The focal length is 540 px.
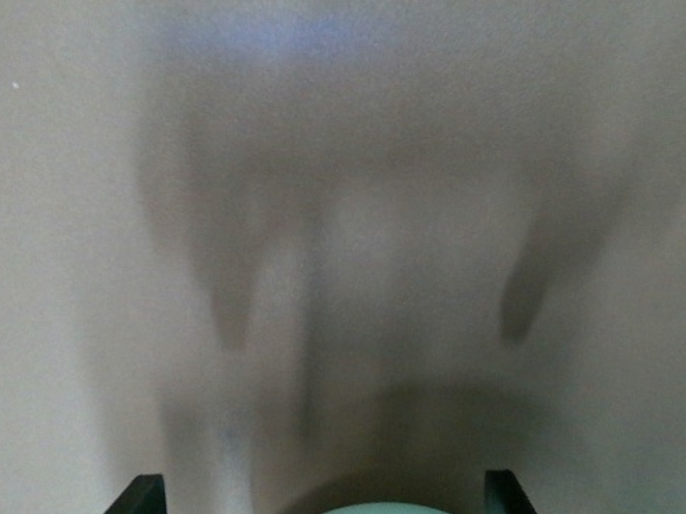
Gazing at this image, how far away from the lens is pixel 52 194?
162mm

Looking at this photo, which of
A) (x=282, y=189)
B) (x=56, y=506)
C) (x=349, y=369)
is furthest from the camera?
(x=56, y=506)

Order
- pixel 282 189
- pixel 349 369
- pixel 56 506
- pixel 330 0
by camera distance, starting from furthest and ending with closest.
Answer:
1. pixel 56 506
2. pixel 349 369
3. pixel 282 189
4. pixel 330 0

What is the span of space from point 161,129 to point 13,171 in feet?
0.152

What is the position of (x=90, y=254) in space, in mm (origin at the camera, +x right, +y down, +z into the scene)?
(-78, -1, 169)

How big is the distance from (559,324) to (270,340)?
0.095 m

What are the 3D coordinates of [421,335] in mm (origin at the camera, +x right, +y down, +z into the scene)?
(26, 26, 177)

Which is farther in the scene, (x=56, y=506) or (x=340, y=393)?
(x=56, y=506)

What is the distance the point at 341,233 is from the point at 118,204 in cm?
6.6

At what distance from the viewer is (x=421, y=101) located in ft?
0.483

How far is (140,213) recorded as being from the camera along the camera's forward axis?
163mm

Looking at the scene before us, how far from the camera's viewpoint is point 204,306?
175 millimetres

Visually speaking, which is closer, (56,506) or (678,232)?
(678,232)

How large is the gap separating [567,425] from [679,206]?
0.280 ft

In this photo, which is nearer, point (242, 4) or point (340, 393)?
point (242, 4)

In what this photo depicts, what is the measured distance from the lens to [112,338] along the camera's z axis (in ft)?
0.596

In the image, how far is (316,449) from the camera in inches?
7.79

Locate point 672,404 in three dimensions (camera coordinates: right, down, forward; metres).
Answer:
(0.117, 0.052, 0.184)

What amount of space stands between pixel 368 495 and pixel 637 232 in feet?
0.445

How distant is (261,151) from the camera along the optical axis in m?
0.154

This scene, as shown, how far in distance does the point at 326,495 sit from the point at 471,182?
13.3 cm

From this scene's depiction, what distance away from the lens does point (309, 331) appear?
17.8 cm

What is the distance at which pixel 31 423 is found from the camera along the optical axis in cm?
19.8
